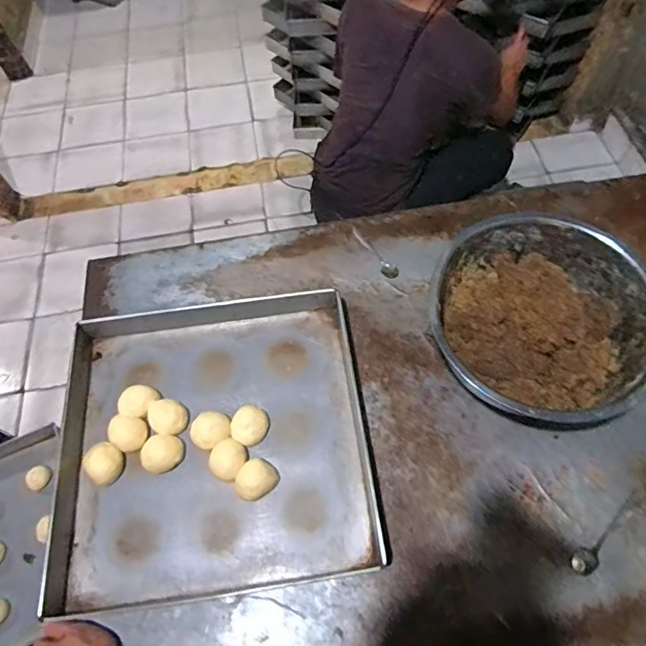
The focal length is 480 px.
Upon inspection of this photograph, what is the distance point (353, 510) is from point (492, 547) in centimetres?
20.9

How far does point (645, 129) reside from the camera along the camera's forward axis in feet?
5.980

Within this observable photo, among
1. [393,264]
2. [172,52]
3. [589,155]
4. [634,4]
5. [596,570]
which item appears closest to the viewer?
[596,570]

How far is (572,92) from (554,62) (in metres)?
0.203

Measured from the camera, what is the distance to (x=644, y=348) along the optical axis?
711 mm

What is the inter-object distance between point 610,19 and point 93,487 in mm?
2225

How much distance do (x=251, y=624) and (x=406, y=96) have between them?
50.13 inches

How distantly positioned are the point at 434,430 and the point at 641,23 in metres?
1.815

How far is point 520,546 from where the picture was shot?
0.707 m

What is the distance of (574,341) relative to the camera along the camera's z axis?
0.730 metres

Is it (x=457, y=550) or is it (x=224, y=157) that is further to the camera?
(x=224, y=157)

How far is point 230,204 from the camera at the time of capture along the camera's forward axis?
5.944 ft

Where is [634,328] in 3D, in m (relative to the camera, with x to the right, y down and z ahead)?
(0.488, 0.008, 0.754)

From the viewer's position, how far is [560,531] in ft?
2.325

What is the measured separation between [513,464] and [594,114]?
1844 mm

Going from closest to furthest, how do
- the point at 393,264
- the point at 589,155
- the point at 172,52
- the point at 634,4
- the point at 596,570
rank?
the point at 596,570 < the point at 393,264 < the point at 634,4 < the point at 589,155 < the point at 172,52

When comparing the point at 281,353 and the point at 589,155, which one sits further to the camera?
the point at 589,155

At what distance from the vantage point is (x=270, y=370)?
0.821m

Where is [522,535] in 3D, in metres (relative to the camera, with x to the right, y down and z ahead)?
(0.296, 0.315, 0.713)

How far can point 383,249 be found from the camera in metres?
0.927

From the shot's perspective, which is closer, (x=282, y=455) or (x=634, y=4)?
(x=282, y=455)

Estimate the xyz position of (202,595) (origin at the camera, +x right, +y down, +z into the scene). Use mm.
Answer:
(-170, 383, 677)

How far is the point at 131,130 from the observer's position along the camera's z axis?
7.615 feet
